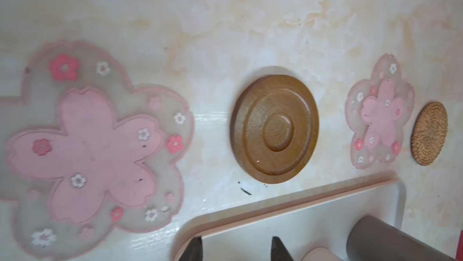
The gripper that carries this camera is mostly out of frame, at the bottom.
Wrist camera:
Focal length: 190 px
Give the distance from the end effector fingertips to the wooden coaster at (275, 116). Round it. Tell me briefly.
Answer: The fingertips are 14 centimetres from the wooden coaster at (275, 116).
Is the pink flower coaster at (379, 103) less than 13 centimetres from where the fingers end? True or false?
Answer: False
